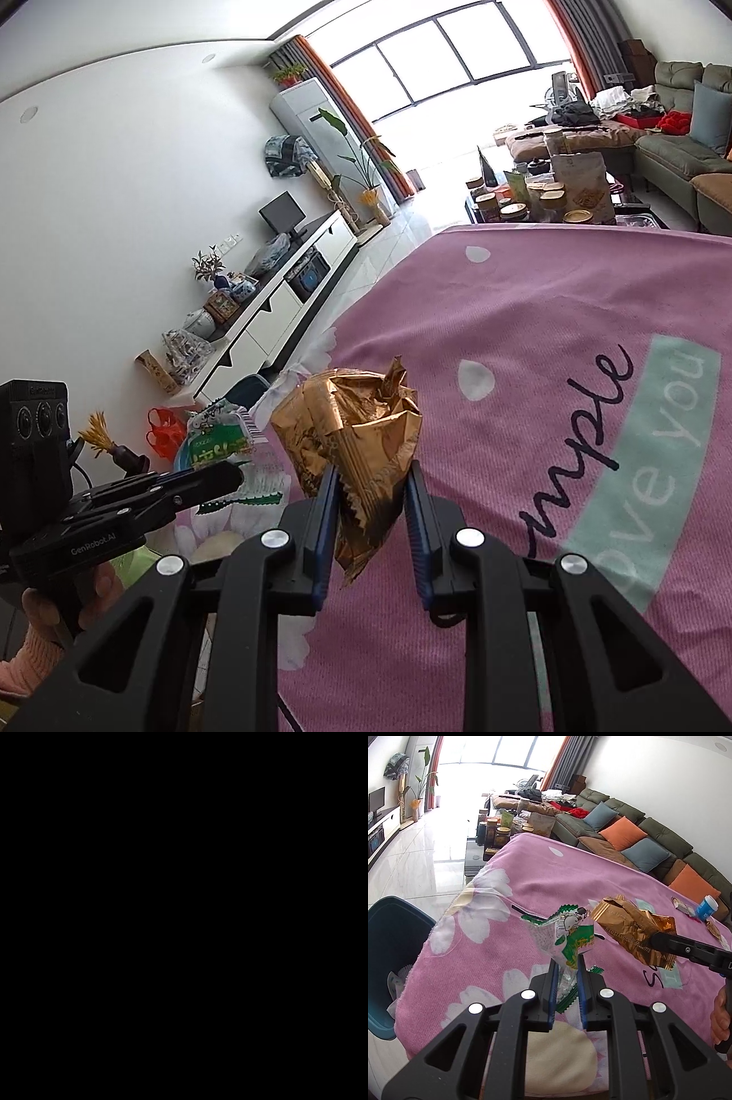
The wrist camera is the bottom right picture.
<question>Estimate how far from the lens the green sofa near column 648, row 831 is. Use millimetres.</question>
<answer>1490 millimetres</answer>
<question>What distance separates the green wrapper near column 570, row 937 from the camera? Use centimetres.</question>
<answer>10.2 centimetres</answer>
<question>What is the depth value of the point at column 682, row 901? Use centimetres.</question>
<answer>38.4 centimetres</answer>
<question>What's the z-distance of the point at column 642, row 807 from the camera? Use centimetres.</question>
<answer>165.9 centimetres</answer>
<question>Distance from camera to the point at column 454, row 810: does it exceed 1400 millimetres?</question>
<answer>Yes</answer>
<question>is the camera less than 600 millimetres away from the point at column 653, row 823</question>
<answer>No</answer>
